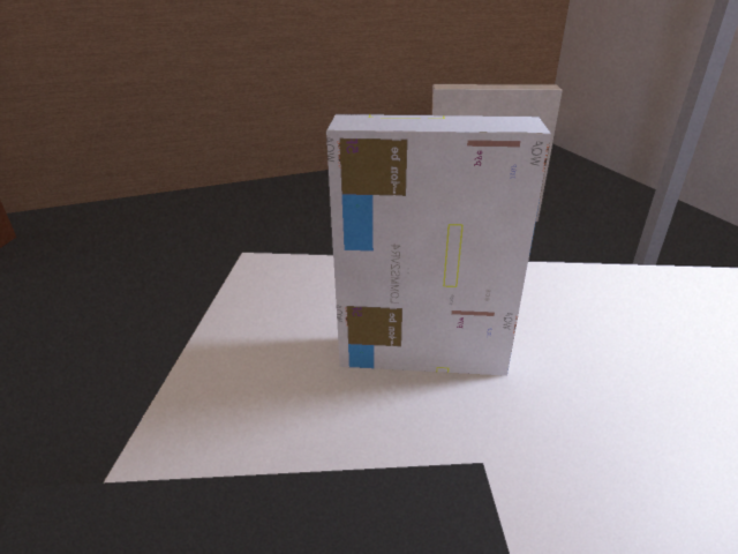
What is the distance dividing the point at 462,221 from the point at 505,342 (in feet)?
0.534

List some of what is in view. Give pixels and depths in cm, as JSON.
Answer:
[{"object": "box", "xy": [432, 237], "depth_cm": 50.8}]

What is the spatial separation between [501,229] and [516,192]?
0.040 meters

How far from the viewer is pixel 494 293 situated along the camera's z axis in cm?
53.8

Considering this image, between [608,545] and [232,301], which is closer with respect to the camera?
[608,545]

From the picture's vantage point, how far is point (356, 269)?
53.7 centimetres

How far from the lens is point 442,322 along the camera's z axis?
56.4cm

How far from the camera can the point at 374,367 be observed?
2.000 ft

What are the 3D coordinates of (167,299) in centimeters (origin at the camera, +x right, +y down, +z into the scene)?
(-93.1, 10.4, 231.2)

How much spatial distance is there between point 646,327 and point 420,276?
0.355m

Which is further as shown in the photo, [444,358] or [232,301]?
[232,301]

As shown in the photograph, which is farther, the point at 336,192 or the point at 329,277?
the point at 329,277

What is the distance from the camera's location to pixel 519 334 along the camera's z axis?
0.665 metres

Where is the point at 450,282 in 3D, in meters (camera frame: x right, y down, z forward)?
(0.087, 0.006, 0.535)

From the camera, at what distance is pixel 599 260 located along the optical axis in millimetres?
2570

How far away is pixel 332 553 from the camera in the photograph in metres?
0.421

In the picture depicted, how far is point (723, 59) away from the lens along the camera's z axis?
1881mm

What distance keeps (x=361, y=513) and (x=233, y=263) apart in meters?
2.257
